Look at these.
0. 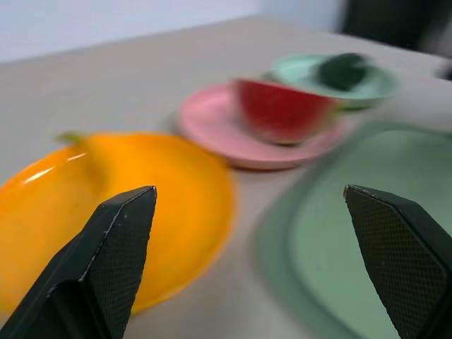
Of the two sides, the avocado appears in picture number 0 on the right.
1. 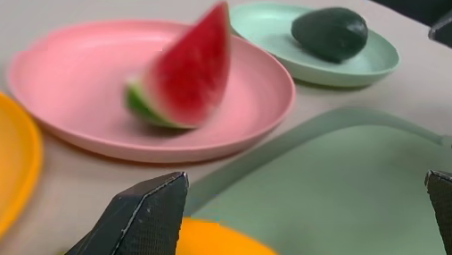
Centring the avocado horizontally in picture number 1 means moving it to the left.
